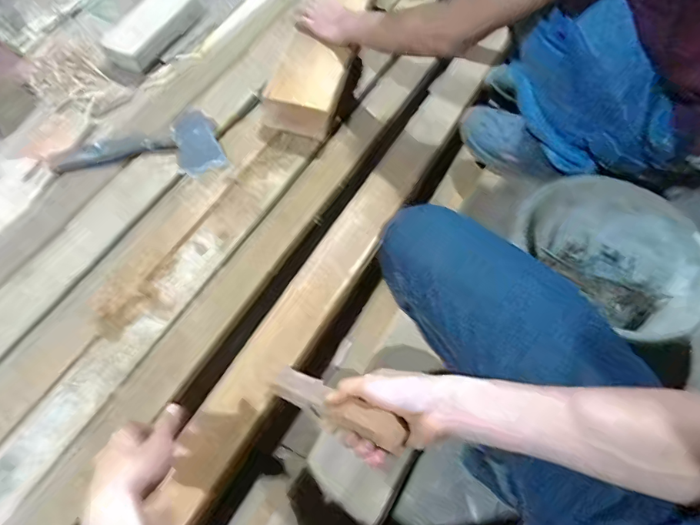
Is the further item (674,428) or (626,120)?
(626,120)

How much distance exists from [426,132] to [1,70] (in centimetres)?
96.3

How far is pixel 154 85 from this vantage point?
3.607 ft

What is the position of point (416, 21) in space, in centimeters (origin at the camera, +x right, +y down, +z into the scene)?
(10.4, -37.5, 74.2)

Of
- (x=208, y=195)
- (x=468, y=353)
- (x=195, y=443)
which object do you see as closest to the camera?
(x=468, y=353)

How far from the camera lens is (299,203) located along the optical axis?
80.5 cm

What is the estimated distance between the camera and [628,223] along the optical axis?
2.600 ft

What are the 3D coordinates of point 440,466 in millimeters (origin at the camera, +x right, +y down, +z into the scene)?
(136, 308, 716)

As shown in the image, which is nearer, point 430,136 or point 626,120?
point 626,120

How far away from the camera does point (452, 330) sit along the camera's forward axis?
19.89 inches

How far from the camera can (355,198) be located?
0.847 m

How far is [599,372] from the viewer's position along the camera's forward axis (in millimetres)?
455

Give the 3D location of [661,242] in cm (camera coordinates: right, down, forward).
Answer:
(50.7, -3.2, 77.5)

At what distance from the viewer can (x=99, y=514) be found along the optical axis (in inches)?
14.28

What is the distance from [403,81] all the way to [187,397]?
763mm

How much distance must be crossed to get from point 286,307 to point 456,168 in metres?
0.510

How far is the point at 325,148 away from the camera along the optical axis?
888 mm

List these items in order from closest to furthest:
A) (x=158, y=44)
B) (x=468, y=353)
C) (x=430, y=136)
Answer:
(x=468, y=353), (x=430, y=136), (x=158, y=44)

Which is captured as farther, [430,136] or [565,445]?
[430,136]

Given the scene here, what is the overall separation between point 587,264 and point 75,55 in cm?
122.4

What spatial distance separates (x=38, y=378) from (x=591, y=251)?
882 mm

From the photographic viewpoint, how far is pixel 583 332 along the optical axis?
1.538ft

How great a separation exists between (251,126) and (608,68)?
58.8cm
